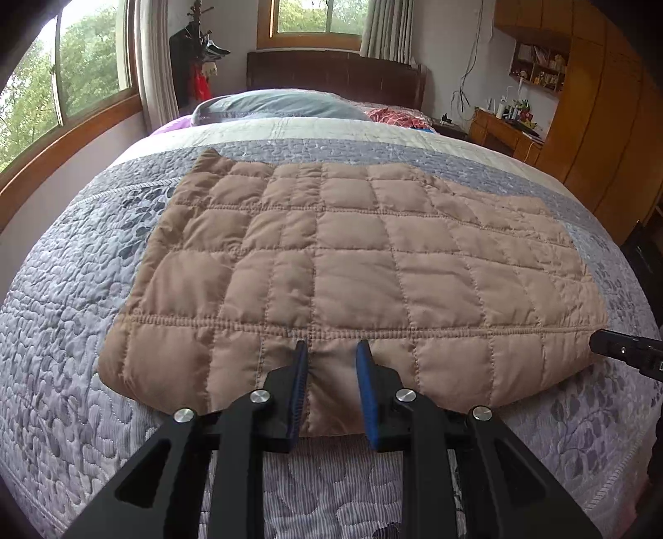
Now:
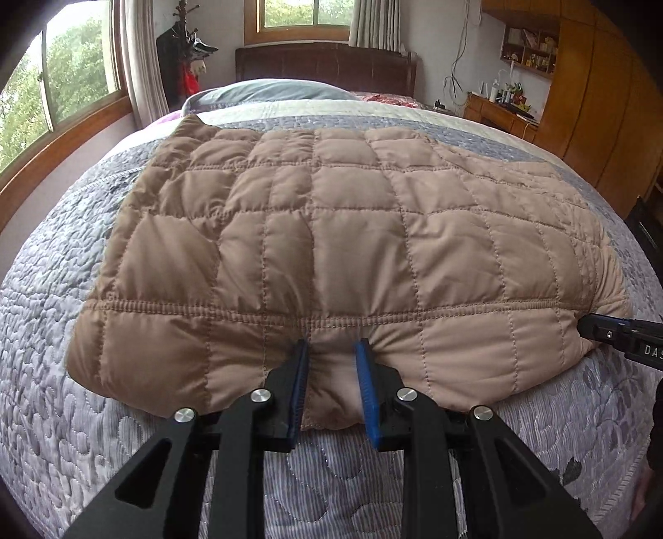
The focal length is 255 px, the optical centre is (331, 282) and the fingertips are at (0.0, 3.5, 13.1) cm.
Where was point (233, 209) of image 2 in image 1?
[249, 247]
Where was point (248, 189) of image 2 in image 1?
[263, 232]
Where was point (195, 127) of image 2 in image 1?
[213, 162]
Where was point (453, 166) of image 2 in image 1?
[442, 215]
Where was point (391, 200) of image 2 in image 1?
[384, 241]
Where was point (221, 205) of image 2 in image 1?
[238, 243]
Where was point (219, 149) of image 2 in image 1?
[236, 188]
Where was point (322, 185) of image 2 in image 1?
[325, 229]
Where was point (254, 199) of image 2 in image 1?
[267, 240]
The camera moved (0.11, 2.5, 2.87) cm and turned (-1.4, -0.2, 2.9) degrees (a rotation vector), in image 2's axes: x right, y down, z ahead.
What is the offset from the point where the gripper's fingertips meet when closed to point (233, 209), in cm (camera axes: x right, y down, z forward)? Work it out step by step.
Match in image 1: (249, 247)
Lens distortion: too large to triangulate
Depth ≈ 13.6 cm
Right of the camera ≈ -5.7 cm
Down from the camera ≈ -4.2 cm
From the fingertips = (right, down, depth) - fingertips = (-5.7, -4.2, 13.6) - (0.0, 3.5, 13.1) = (-5.7, -7.7, 0.5) cm
Is that point where the fingertips would close? no
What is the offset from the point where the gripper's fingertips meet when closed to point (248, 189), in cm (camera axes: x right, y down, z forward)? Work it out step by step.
Match in image 1: (263, 232)
Lens distortion: too large to triangulate
Depth ≈ 14.4 cm
Right of the camera ≈ -5.1 cm
Down from the camera ≈ -5.7 cm
From the fingertips = (right, down, depth) - fingertips = (-5.1, -5.7, 14.4) - (0.0, 3.5, 13.1) = (-5.1, -9.2, 1.3) cm
Is that point where the fingertips would close? no
